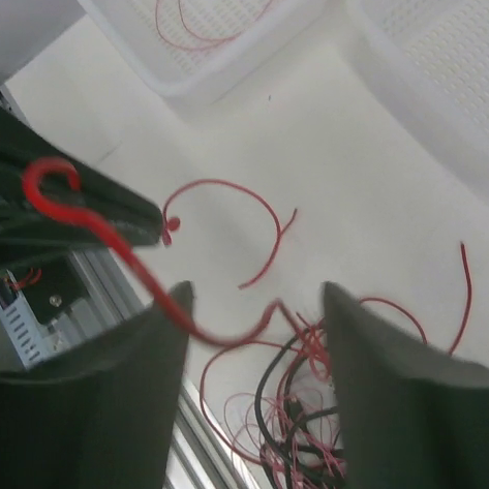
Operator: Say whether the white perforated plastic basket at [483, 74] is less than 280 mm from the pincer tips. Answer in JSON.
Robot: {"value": false}
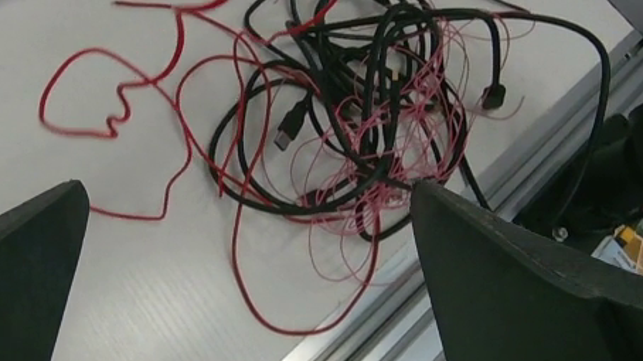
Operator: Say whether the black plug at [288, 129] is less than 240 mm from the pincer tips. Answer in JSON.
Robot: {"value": false}
